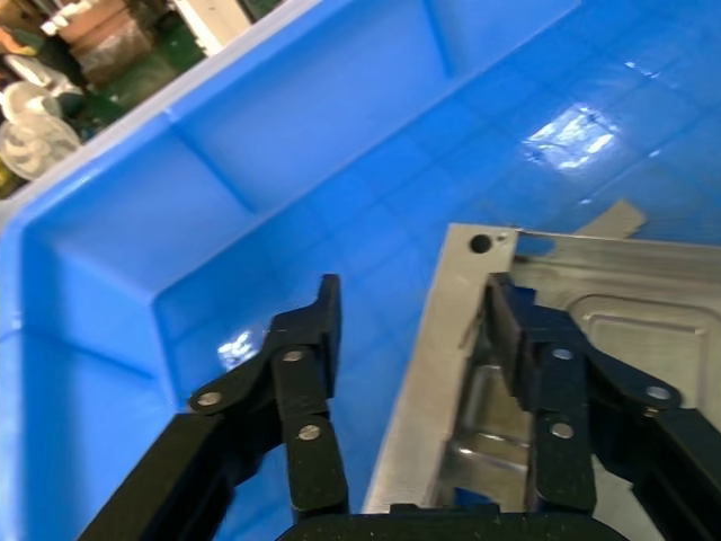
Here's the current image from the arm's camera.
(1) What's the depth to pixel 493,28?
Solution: 247mm.
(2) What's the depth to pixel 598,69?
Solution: 231mm.
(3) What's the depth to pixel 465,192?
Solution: 226mm.
